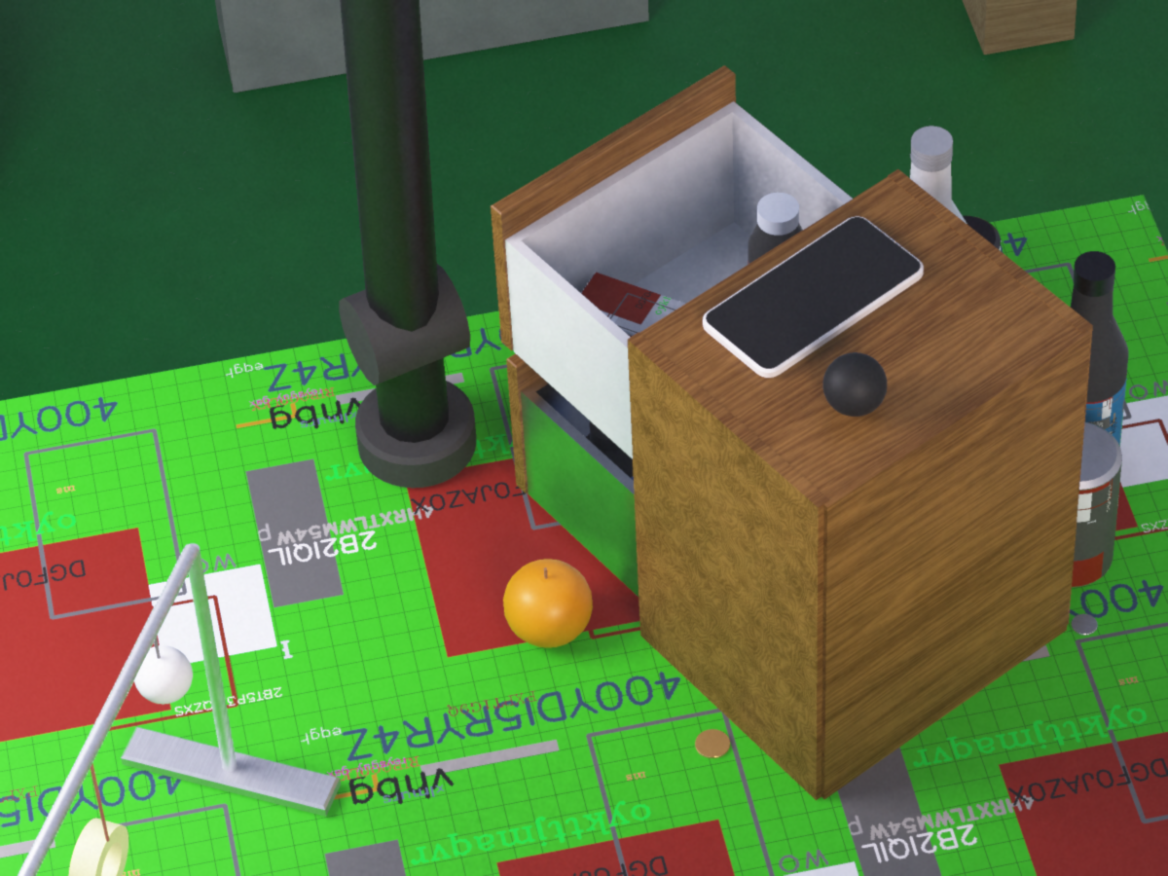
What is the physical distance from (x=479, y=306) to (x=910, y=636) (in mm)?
1548

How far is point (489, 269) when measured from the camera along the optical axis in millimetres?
4428

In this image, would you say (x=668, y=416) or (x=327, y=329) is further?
(x=327, y=329)

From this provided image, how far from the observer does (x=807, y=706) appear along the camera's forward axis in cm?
290.0

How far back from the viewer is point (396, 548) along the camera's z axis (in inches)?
123.70

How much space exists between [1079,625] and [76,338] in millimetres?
1621

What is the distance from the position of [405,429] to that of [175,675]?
424mm

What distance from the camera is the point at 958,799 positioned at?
116.86 inches

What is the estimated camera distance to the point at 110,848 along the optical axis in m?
2.808

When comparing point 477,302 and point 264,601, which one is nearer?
point 264,601

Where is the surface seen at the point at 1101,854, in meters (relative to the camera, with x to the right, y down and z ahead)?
(0.368, 0.296, 2.932)

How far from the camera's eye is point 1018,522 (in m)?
2.913

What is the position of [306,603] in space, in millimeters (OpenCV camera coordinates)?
(-210, 125, 3110)

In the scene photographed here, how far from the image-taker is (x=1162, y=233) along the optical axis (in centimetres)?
442.5

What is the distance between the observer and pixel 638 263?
3064 mm

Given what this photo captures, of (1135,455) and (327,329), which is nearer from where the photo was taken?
(1135,455)

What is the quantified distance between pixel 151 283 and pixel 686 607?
1.575 m
